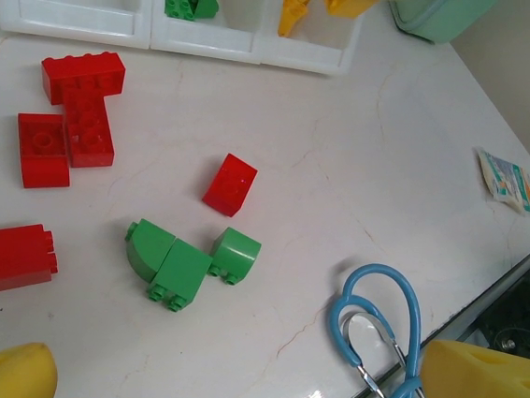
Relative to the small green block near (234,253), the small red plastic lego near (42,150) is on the left in the image.
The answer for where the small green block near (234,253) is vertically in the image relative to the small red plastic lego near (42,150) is down.
